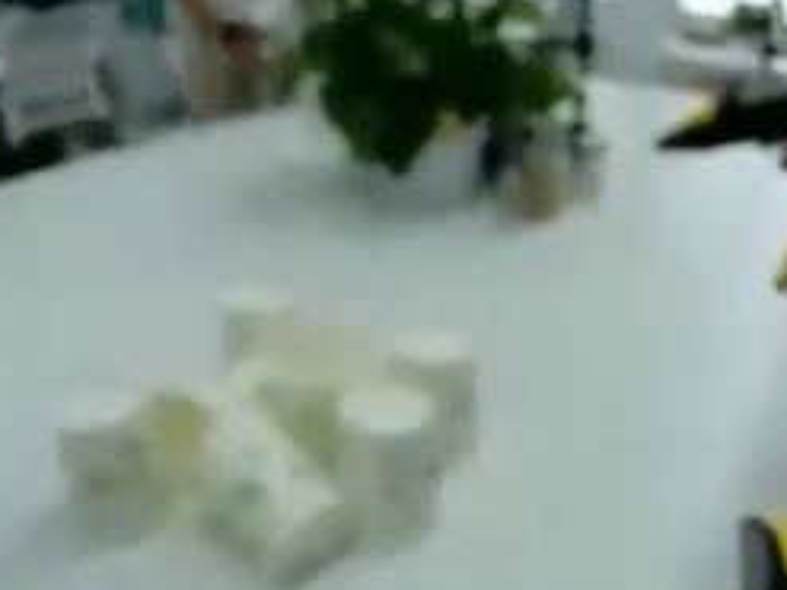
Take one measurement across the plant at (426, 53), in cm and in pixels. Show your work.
True span ~ 29.7 cm
Edges: (321, 106), (526, 4)
Apparent span = sqrt((526 - 321)**2 + (106 - 4)**2) = 229 px
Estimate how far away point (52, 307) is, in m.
0.638
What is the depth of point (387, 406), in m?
0.356
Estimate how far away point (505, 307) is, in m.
0.626
